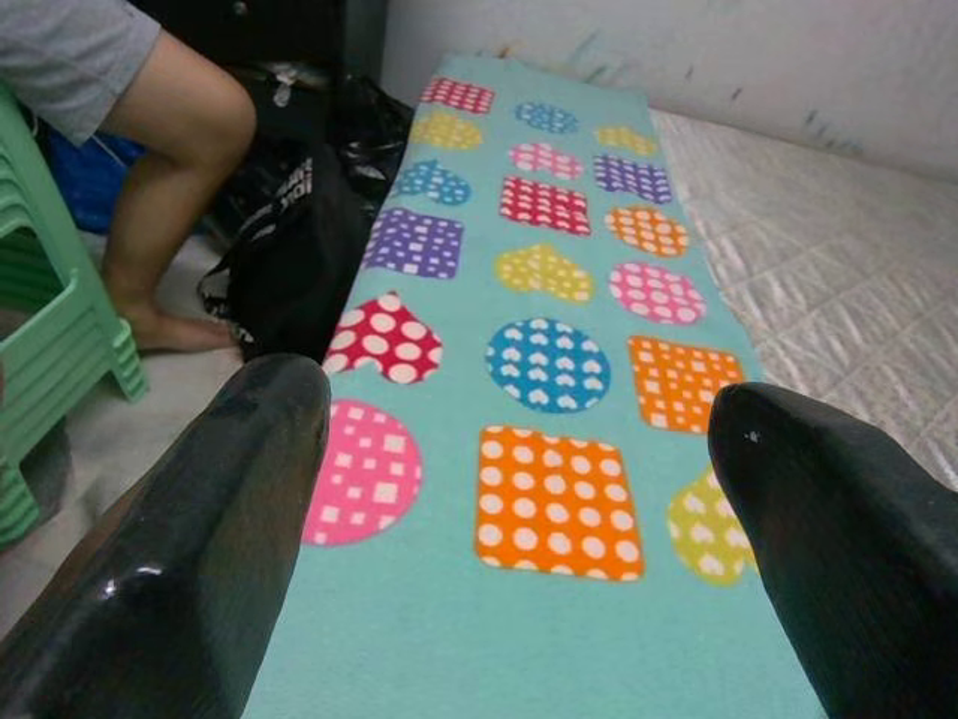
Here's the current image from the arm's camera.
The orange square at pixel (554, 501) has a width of 13.6 cm.
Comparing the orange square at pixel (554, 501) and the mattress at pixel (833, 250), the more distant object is the mattress.
